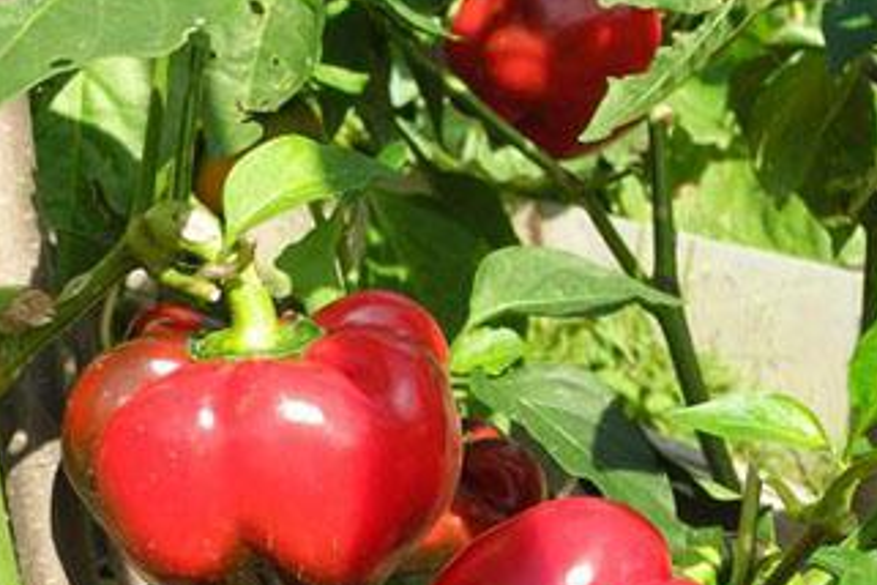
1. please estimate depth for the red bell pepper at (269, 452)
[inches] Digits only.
21.4
